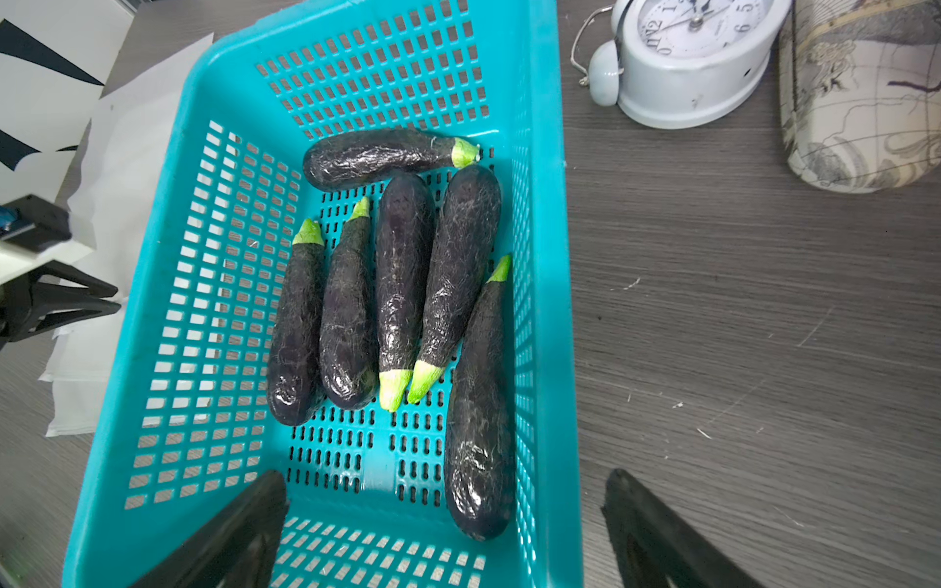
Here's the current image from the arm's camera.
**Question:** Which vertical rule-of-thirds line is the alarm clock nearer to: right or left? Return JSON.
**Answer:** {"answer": "right"}

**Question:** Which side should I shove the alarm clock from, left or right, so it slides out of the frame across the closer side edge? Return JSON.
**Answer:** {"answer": "left"}

